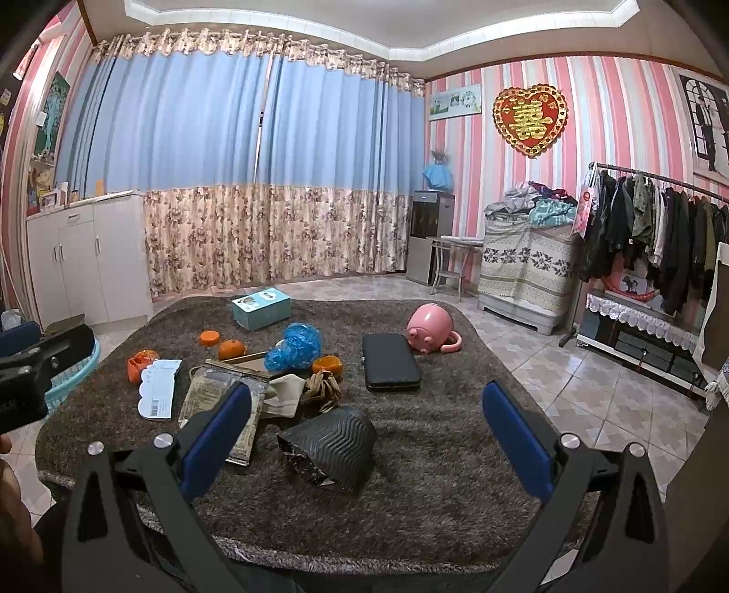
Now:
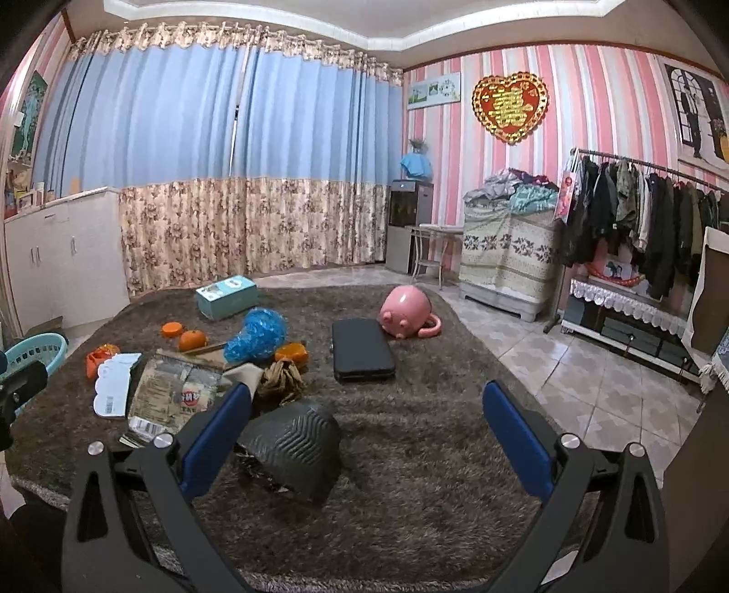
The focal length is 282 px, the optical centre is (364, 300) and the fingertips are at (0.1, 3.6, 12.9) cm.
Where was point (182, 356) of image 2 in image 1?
[230, 366]
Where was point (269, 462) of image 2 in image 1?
[318, 459]
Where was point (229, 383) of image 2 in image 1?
[274, 391]
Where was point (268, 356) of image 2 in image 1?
[306, 367]
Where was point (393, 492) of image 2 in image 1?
[417, 486]
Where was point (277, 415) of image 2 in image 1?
[322, 420]
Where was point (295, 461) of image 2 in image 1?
[340, 459]
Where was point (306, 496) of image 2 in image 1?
[348, 487]
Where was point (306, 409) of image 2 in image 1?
[348, 415]
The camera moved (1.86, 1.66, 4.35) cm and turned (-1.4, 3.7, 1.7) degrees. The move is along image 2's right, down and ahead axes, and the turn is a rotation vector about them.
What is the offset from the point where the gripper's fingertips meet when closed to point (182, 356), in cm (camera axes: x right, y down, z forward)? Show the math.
Same point in image 1: (230, 366)
Lens distortion: too large to triangulate
Depth by eye ≈ 25.6 cm
Right of the camera ≈ -19.8 cm
Down from the camera ≈ 6.1 cm
From the fingertips = (right, down, depth) − fingertips = (-19.8, 6.1, 25.6) − (0.1, 3.6, 12.9) = (-19.9, 2.5, 12.7) cm
Between the fingers? no
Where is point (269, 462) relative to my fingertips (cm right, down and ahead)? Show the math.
Same point in image 1: (318, 459)
Lens distortion: too large to triangulate
Depth by eye ≈ 16.5 cm
Right of the camera ≈ -6.7 cm
Down from the camera ≈ 11.3 cm
From the fingertips = (right, down, depth) − fingertips = (-6.7, 11.3, 16.5) − (0.1, 3.6, 12.9) = (-6.8, 7.7, 3.6) cm
Between the fingers? no
